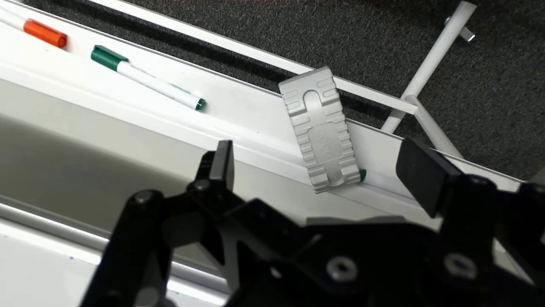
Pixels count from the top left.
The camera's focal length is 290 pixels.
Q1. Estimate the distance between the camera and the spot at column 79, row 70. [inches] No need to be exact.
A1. 14

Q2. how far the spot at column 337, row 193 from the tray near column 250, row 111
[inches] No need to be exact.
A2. 6

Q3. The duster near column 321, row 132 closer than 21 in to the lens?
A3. yes

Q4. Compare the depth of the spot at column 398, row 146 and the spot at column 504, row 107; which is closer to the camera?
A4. spot at column 398, row 146

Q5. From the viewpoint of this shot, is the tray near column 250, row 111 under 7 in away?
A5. no

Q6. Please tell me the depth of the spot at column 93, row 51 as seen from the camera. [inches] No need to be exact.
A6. 13

